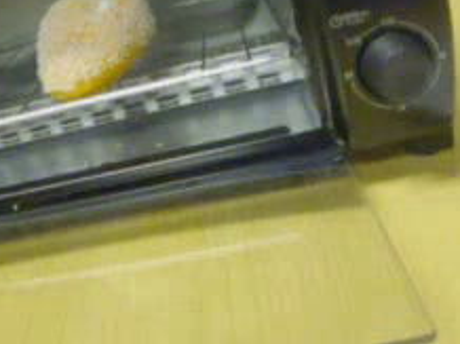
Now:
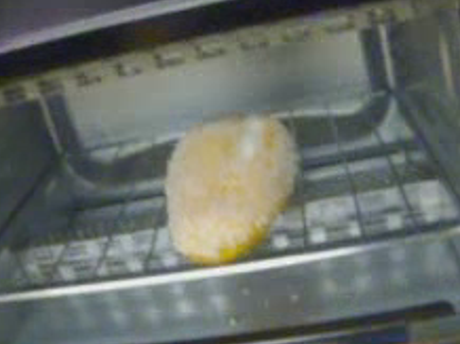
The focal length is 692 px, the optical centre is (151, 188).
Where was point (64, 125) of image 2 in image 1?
out of view
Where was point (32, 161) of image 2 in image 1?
out of view
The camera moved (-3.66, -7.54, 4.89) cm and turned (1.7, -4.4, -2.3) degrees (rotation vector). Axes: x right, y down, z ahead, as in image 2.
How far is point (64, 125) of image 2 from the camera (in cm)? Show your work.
Match in image 1: out of view, so can't triangulate
Estimated depth ~ 48.7 cm
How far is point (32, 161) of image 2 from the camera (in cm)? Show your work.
Match in image 1: out of view, so can't triangulate
Estimated depth ~ 43.3 cm
